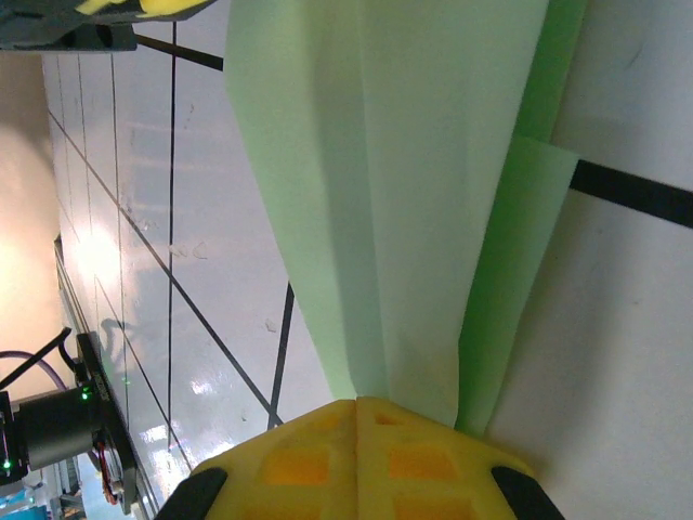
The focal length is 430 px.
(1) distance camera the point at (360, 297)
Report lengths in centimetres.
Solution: 9.2 centimetres.
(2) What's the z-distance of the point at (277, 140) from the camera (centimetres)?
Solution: 10.5 centimetres.
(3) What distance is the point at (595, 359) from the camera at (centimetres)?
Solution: 6.0 centimetres.
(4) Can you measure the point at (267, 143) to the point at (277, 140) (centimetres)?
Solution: 0.5 centimetres.
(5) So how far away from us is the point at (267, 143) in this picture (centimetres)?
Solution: 10.9 centimetres.
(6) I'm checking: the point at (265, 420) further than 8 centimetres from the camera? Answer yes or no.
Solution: Yes.
